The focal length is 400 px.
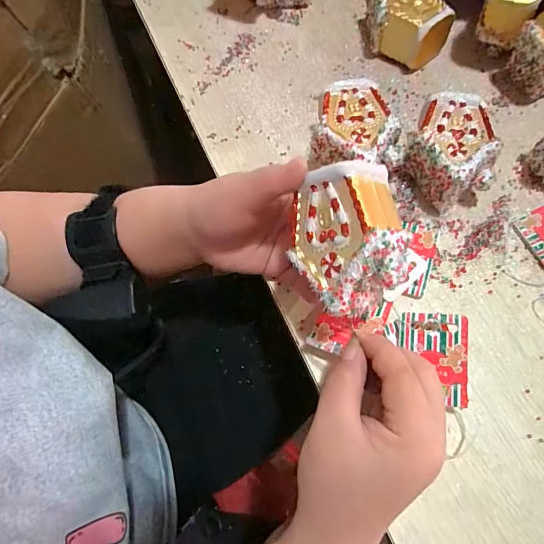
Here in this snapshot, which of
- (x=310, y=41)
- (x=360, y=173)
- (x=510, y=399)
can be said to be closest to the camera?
(x=360, y=173)

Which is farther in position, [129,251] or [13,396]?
[129,251]

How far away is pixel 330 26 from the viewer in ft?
1.334

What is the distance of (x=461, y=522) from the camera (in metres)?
0.229

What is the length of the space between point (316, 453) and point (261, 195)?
145 mm

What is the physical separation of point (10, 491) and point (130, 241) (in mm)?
157

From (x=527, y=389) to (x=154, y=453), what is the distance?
28.6cm

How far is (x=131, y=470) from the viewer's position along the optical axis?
30.1 centimetres

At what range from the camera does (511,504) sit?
0.755 ft

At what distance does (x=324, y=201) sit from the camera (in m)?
0.222

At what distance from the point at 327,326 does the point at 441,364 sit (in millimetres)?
79

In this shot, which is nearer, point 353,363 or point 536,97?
point 353,363

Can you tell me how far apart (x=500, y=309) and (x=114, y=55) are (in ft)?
2.238

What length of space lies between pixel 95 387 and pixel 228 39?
1.138ft

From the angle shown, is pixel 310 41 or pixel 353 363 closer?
pixel 353 363

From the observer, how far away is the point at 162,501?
31.0 centimetres

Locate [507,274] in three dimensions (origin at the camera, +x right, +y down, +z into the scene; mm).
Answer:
(181, 2, 287)

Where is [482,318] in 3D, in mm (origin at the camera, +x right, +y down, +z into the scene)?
(155, 34, 276)

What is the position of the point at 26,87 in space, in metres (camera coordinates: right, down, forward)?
(-0.286, -0.218, 0.506)

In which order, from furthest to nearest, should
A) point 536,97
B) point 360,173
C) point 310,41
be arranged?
point 310,41 > point 536,97 > point 360,173

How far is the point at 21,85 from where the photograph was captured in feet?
1.639

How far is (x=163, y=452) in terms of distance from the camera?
0.340m

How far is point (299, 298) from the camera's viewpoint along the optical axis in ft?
0.953
